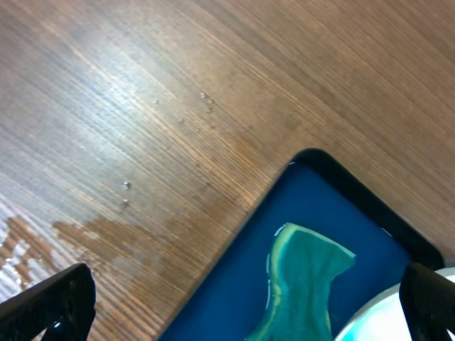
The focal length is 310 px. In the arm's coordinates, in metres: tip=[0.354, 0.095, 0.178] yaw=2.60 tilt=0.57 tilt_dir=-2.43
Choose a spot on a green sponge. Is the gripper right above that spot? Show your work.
Green sponge: pixel (309, 259)
Going straight down, the gripper lands at: (203, 225)
Error right in the image ≈ 0.090 m
Error up in the image ≈ -0.028 m
Image right, in the arm's axes = (cos(yaw), sin(yaw)) = (cos(2.60), sin(2.60)) = (-0.857, 0.516)
Image up, in the arm's axes = (-sin(yaw), cos(yaw)) = (-0.516, -0.857)
Move = error right · image right + error up · image up = 0.090 · (-0.857, 0.516) + (-0.028) · (-0.516, -0.857) = (-0.063, 0.070) m
New position = tip + move = (0.354, 0.095) + (-0.063, 0.070) = (0.291, 0.165) m
Length of the move = √((-0.063)² + 0.070²) = 0.094 m
Lined up (within 0.02 m)? 0.094 ≥ 0.02, so no
